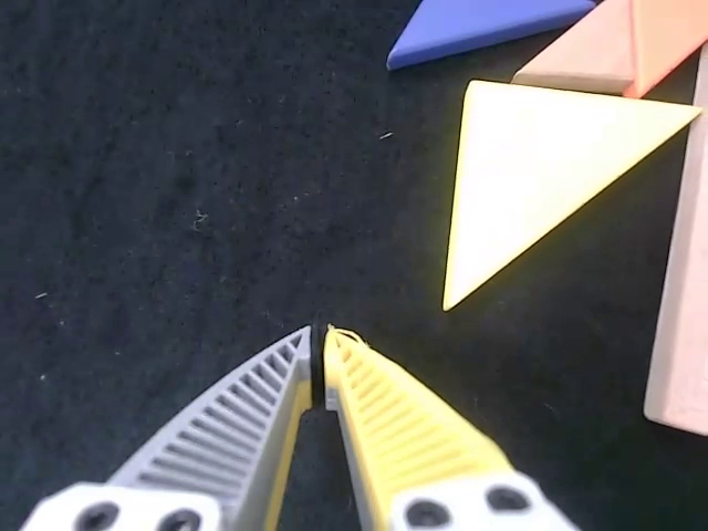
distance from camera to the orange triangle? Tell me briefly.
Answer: Its depth is about 14 cm.
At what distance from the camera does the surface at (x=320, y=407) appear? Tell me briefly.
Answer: The camera is 14 cm from the surface at (x=320, y=407).
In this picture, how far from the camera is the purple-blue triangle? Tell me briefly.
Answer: Depth: 15 cm.
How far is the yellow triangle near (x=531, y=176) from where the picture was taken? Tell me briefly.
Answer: Close to 14 cm.
